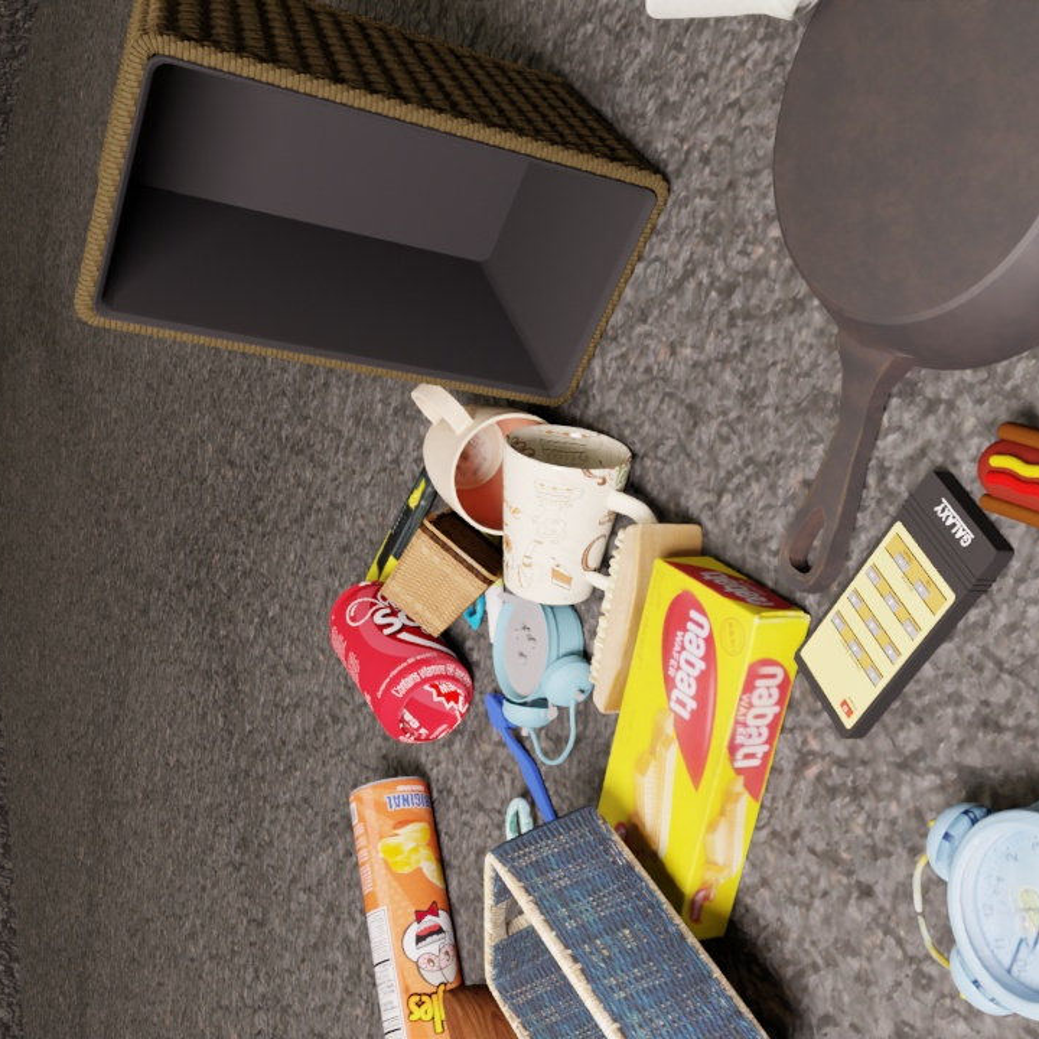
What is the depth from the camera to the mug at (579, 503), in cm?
83.8
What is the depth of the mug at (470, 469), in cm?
91.4
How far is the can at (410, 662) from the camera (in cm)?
103.1
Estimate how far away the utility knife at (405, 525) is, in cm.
109.2
